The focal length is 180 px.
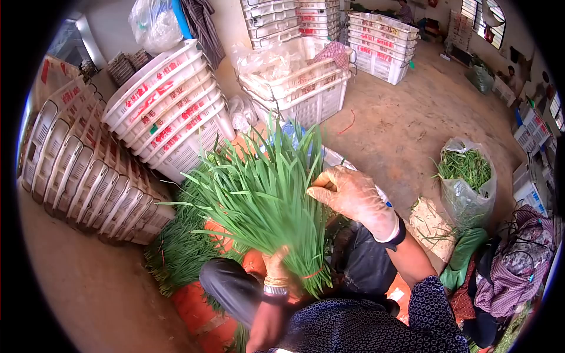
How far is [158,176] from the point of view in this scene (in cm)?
90.2

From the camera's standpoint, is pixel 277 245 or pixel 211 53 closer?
pixel 277 245

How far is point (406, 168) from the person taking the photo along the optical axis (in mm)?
1049

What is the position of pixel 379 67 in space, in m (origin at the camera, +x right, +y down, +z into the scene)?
(0.851, -1.084, 1.411)

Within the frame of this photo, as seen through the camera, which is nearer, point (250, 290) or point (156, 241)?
point (250, 290)

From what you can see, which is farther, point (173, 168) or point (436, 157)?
point (436, 157)

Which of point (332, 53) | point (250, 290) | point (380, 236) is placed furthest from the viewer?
point (332, 53)

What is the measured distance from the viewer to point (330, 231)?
855mm

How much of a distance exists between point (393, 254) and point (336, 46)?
1.180 meters

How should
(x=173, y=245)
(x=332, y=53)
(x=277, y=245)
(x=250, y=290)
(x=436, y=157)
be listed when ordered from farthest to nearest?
(x=436, y=157) > (x=332, y=53) > (x=173, y=245) > (x=250, y=290) > (x=277, y=245)

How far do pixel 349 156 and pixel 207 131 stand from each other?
3.018 feet

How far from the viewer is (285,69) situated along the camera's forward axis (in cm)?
73.4

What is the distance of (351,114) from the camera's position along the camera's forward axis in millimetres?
1281

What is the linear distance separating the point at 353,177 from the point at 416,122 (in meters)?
1.369

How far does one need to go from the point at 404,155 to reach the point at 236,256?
1215 millimetres

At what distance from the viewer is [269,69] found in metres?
0.842

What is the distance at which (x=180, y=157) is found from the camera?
3.169ft

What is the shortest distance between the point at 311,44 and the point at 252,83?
0.637 metres

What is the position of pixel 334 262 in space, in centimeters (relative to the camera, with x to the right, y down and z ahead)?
(18.8, 39.5, 75.5)

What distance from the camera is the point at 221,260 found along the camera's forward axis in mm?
511

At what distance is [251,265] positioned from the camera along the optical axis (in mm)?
858

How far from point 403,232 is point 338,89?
1.081 m

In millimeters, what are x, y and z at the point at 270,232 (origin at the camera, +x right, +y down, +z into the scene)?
(-52, 122, 381)
